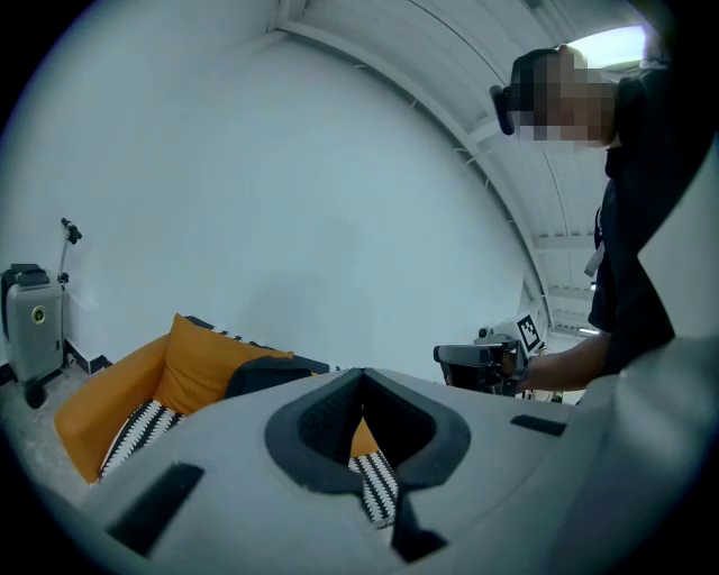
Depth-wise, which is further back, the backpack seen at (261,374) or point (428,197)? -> point (428,197)
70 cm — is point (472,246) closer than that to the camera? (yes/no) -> no
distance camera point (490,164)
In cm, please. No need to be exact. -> 115 cm
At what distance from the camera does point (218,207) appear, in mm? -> 584 mm
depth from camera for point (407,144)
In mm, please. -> 1008 mm
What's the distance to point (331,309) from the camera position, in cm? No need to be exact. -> 87 cm
